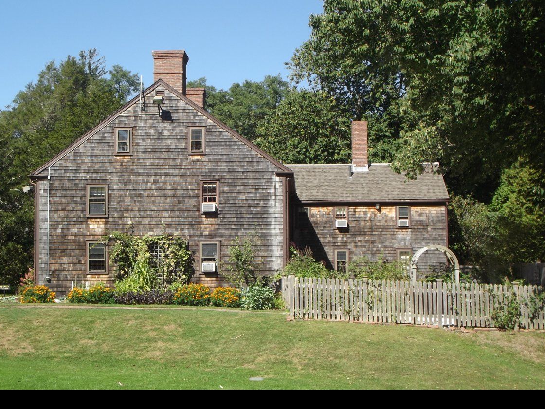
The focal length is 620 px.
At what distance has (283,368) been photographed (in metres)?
14.1

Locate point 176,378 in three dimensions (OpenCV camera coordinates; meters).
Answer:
(-1.94, 3.51, 12.55)

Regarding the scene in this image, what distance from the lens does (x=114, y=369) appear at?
14023mm

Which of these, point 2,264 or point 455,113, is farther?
point 2,264

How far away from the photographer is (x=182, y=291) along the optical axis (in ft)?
76.6

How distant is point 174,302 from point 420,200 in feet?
47.3

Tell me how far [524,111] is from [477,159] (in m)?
14.7

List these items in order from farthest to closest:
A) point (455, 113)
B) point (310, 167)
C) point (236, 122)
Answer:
point (236, 122)
point (310, 167)
point (455, 113)

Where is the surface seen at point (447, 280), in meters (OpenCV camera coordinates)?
(6.57, 2.86, 23.33)

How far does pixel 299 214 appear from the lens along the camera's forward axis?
32281 millimetres

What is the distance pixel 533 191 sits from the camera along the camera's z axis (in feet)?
61.8

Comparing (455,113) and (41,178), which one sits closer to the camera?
(455,113)

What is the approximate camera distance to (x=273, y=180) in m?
26.9

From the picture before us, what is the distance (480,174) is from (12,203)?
29.5 meters

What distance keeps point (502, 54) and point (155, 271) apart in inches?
630

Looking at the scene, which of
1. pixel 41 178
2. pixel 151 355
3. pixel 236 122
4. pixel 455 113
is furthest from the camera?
pixel 236 122

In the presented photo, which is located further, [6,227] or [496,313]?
[6,227]

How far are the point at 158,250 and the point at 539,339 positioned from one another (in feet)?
50.8

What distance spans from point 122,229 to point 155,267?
2255mm

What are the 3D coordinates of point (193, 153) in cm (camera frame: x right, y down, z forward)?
(-345, -224, 2714)

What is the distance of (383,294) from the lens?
1891 cm

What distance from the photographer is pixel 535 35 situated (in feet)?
53.8

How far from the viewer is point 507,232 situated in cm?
2713
